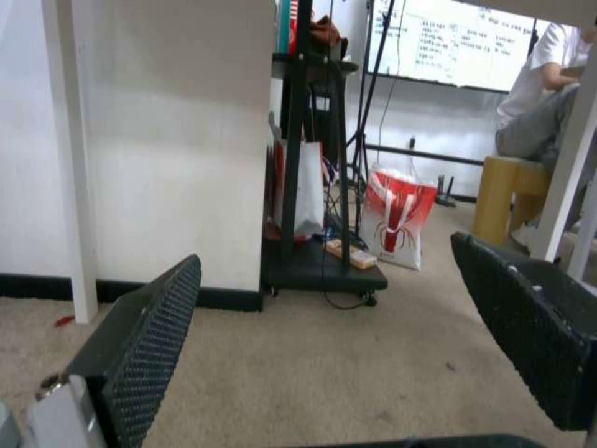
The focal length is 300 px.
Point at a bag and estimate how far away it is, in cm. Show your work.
Pixel: (398, 201)
Opposite edges: (363, 210), (424, 223)
Size in pixels = √((424 - 363)² + (223 - 210)²) = 62 px
Physical size ≈ 26.0 cm
Distance = focal length × physical size / size in pixels = 300 × 26.0 / 62 = 125.8 cm
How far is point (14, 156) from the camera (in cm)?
73.5
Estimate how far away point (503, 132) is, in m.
1.895
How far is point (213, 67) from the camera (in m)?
0.742
